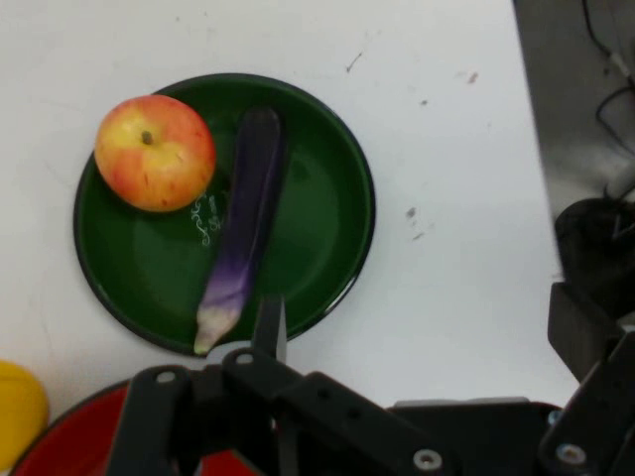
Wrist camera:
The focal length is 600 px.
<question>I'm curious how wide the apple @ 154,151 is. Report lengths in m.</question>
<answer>0.081 m</answer>
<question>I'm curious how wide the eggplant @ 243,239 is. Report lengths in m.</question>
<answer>0.034 m</answer>
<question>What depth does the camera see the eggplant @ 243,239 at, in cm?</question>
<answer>42.5 cm</answer>
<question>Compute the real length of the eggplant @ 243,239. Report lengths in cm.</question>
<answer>18.1 cm</answer>
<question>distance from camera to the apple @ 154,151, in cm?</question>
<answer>41.2 cm</answer>
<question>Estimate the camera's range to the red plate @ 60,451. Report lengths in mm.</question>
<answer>389 mm</answer>
